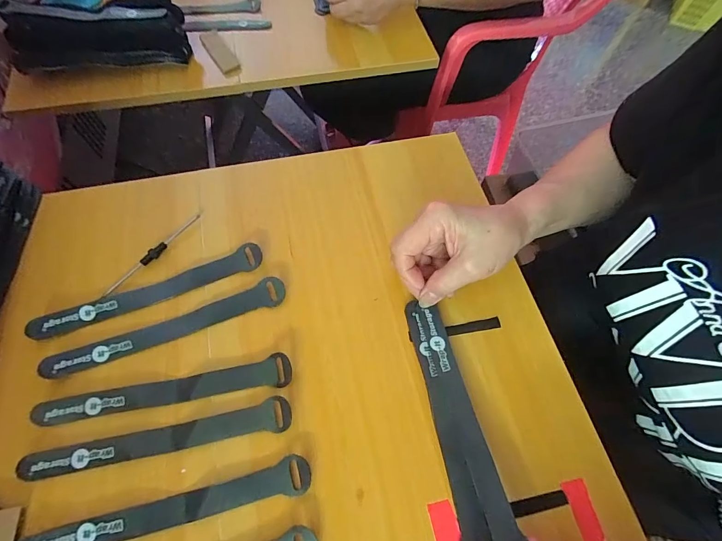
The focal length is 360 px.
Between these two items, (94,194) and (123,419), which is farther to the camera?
(94,194)

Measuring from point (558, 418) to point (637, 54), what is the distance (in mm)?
1927

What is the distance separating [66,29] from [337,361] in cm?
54.8

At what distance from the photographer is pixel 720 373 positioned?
234mm

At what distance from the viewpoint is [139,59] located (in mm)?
481

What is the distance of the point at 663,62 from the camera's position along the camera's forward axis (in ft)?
5.06

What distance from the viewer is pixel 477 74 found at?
71.9cm

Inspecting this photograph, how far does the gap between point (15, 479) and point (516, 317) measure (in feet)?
1.35

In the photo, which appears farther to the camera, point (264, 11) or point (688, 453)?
point (264, 11)

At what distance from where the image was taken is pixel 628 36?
1.62 metres

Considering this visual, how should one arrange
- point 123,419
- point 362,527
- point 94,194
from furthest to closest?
point 94,194
point 123,419
point 362,527

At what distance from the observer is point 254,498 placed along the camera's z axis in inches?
10.17

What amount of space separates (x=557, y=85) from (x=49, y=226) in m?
1.66

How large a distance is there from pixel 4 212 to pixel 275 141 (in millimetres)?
869

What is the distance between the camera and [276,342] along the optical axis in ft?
1.01

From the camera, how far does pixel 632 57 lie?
154.5 cm

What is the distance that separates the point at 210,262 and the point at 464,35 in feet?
1.87

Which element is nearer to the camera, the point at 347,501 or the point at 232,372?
the point at 347,501

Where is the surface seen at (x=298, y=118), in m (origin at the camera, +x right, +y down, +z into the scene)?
(-0.210, -0.508, 1.196)

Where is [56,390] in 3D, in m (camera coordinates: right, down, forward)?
(-0.238, 0.094, 0.281)

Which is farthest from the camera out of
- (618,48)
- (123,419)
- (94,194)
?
(618,48)

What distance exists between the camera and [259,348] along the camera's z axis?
307 millimetres

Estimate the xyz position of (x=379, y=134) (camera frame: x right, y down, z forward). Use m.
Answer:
(0.046, -0.335, 0.885)
